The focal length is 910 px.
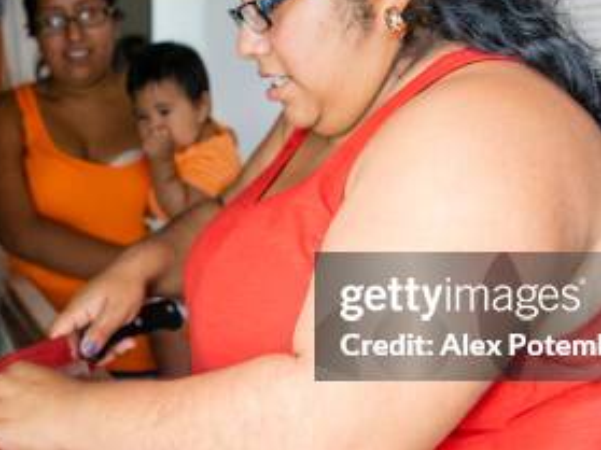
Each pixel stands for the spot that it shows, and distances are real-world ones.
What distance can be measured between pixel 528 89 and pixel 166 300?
2.12 feet

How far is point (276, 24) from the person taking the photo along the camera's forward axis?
921 millimetres

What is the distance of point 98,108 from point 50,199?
0.80 ft

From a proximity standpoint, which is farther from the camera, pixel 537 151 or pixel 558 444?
pixel 558 444

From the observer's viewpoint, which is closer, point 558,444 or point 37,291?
point 558,444

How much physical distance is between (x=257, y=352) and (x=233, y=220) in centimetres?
19

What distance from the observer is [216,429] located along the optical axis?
75 centimetres

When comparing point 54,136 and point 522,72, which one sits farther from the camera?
point 54,136

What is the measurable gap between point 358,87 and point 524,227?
283 mm

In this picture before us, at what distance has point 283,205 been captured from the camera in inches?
36.9

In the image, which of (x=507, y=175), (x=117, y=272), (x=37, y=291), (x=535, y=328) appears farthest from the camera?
(x=37, y=291)

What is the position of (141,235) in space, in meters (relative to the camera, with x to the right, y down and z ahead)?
(-0.37, 0.02, 2.08)

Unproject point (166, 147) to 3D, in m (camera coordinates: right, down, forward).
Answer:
(-0.30, -0.17, 2.01)

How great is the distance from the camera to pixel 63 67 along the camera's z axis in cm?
195

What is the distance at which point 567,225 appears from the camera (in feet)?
2.50

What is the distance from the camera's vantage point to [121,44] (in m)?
4.00

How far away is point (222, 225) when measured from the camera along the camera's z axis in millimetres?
1085

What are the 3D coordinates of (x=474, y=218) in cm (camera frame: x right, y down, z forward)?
(13, -1, 70)

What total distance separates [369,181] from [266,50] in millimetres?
264

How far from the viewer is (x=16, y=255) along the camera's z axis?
1.92 meters

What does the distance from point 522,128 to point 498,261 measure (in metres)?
0.11

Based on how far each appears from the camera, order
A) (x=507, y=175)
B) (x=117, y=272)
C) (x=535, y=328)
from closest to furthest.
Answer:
(x=507, y=175) → (x=535, y=328) → (x=117, y=272)

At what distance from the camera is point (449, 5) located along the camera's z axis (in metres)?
0.89
